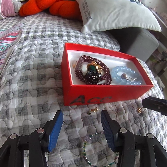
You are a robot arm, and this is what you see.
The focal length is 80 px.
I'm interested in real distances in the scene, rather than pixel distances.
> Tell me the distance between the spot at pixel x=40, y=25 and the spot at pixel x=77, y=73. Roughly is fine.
About 35 centimeters, straight-line.
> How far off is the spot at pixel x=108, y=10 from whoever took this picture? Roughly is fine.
Approximately 29 centimeters.
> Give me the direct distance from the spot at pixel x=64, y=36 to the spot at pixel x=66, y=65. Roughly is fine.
Around 24 centimeters, point to point.
